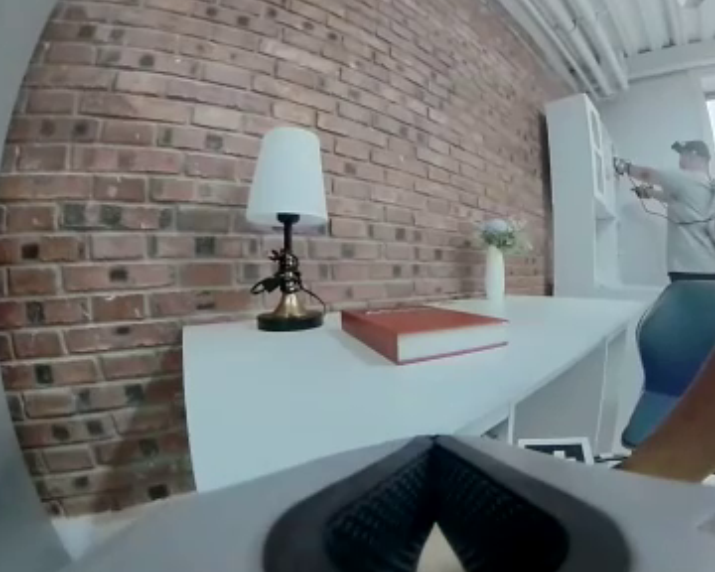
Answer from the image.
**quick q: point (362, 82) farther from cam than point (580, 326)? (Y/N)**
Y.

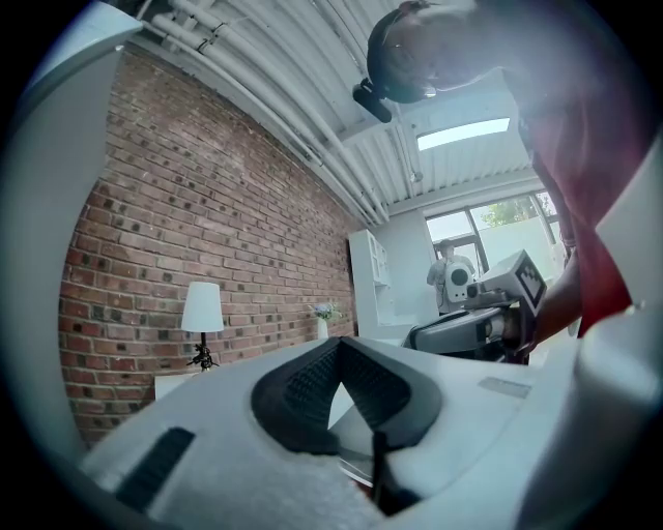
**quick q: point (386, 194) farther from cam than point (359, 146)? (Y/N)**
Y.

